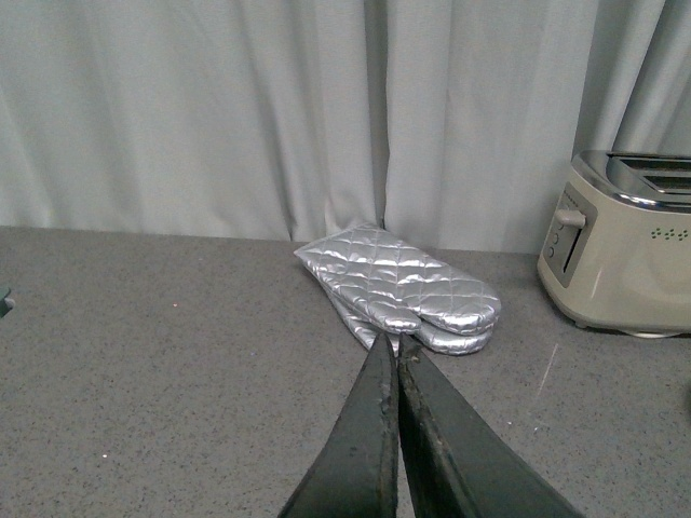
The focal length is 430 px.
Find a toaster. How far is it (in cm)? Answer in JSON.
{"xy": [615, 254], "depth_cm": 46.6}
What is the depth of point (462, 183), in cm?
63.7
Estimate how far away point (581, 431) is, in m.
0.410
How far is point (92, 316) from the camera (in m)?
0.528
